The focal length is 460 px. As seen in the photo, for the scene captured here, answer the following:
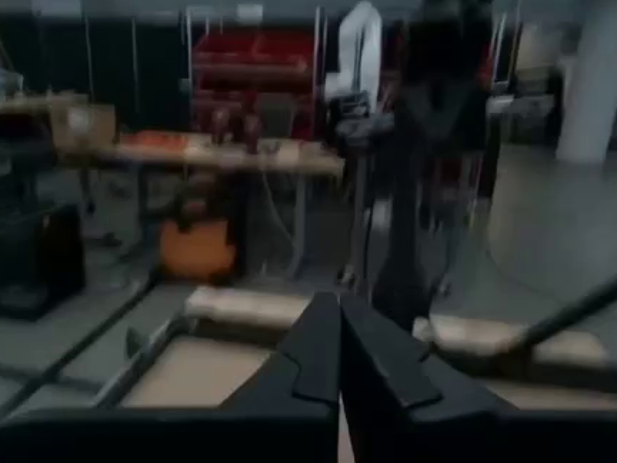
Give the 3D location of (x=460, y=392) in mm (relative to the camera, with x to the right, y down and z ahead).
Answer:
(20, 22, 62)

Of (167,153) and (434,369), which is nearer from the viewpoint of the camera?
(434,369)

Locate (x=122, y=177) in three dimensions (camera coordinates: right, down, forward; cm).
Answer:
(-179.6, -51.5, 443.7)

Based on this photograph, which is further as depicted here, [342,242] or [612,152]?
[612,152]

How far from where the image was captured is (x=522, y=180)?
17.185 feet

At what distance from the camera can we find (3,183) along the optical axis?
3.300 metres

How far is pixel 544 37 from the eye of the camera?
4.634 m

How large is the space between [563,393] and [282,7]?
4.452m

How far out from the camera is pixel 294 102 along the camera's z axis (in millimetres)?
3580

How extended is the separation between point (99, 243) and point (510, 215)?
3.585 metres

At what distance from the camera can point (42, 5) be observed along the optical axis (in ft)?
13.671

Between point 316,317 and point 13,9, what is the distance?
16.676ft

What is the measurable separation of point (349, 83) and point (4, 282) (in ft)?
7.144

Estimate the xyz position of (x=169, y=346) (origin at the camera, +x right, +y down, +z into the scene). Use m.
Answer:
(-0.233, 0.192, 0.767)

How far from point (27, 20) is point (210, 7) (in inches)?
62.75

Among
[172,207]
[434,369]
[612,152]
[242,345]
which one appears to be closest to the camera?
[434,369]

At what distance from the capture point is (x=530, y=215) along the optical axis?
4.312 meters

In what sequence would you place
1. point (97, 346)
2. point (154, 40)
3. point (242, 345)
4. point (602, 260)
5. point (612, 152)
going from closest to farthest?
point (242, 345)
point (97, 346)
point (602, 260)
point (154, 40)
point (612, 152)

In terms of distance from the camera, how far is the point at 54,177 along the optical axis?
3.702 metres

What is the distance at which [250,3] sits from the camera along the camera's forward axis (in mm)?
4358

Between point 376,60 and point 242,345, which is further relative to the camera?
point 376,60

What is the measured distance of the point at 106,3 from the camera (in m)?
4.291

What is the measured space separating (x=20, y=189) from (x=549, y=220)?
14.216ft
